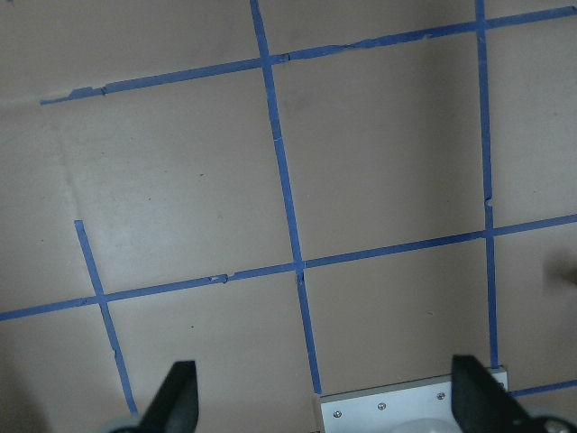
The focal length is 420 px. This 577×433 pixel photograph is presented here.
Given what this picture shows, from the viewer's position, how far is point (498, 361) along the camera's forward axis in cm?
56.3

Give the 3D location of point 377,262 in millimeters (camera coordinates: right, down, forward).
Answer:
(108, 56, 520)

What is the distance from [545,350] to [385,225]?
290 mm

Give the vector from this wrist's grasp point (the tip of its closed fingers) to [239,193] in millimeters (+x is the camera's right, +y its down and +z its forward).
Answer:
(-72, -85, 331)

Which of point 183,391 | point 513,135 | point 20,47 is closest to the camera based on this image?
point 183,391

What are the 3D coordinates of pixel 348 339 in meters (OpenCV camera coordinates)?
(0.075, 0.160, 0.545)

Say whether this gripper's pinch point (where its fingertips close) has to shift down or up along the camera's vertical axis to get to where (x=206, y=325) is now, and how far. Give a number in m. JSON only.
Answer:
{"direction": "down", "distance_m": 0.080}

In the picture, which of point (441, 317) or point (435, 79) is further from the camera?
point (441, 317)

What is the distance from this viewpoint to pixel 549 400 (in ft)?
1.91

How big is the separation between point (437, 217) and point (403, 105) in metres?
0.14

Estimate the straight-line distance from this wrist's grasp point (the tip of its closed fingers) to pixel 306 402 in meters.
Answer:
0.45

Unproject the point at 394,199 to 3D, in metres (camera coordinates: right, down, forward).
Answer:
(0.124, -0.020, 0.501)

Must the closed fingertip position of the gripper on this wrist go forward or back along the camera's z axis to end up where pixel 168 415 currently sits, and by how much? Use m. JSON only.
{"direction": "back", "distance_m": 0.047}

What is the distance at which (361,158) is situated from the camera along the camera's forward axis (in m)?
0.49

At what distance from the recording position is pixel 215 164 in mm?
482

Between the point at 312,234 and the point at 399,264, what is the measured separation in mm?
117

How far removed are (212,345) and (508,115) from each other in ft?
1.49

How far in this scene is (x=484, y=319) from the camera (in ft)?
1.79

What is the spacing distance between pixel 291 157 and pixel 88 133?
0.748ft

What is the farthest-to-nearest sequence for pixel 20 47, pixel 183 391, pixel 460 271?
pixel 460 271 → pixel 20 47 → pixel 183 391

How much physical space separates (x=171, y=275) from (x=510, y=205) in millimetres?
421

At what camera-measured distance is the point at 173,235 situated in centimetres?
50.0

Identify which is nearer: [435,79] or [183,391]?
[183,391]

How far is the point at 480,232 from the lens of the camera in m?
0.52

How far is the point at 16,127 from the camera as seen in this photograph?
46.2cm

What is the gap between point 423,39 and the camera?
1.500 feet
